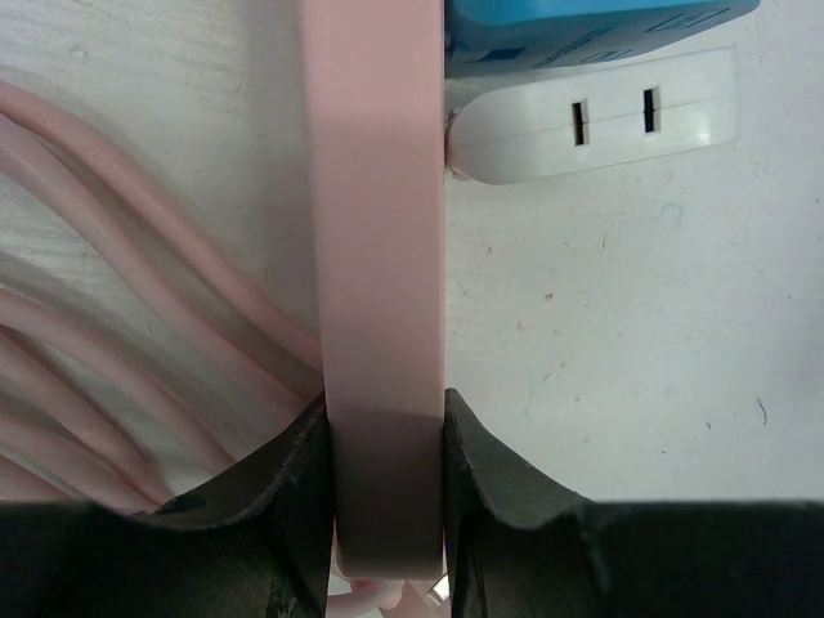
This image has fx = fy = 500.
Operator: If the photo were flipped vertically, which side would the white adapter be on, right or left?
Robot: Right
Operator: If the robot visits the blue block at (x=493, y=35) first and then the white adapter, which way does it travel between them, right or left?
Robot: Right
